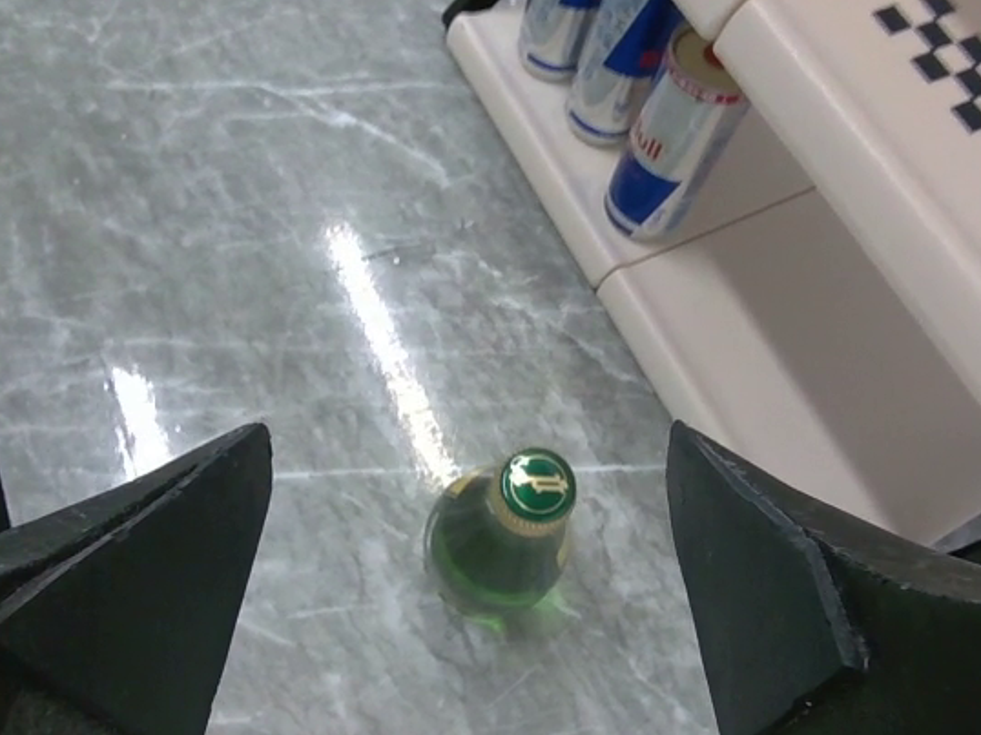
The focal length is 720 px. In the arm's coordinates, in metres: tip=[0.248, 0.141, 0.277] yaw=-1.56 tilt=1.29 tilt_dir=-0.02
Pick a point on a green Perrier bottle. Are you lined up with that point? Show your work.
Green Perrier bottle: pixel (465, 542)
Spot straight below the gripper: (433, 564)
Error right in the image ≈ 0.011 m
Error up in the image ≈ 0.004 m
Image right, in the arm's axes = (cos(yaw), sin(yaw)) = (cos(-1.56), sin(-1.56)) = (0.011, -1.000)
Image up, in the arm's axes = (-sin(yaw), cos(yaw)) = (1.000, 0.011)
Move = error right · image right + error up · image up = 0.011 · (0.011, -1.000) + 0.004 · (1.000, 0.011) = (0.004, -0.011) m
Target = tip + move = (0.248, 0.141) + (0.004, -0.011) = (0.252, 0.130) m
Distance to move = √(0.004² + (-0.011)²) = 0.012 m
Lined up (within 0.02 m)? 0.012 < 0.02, so yes
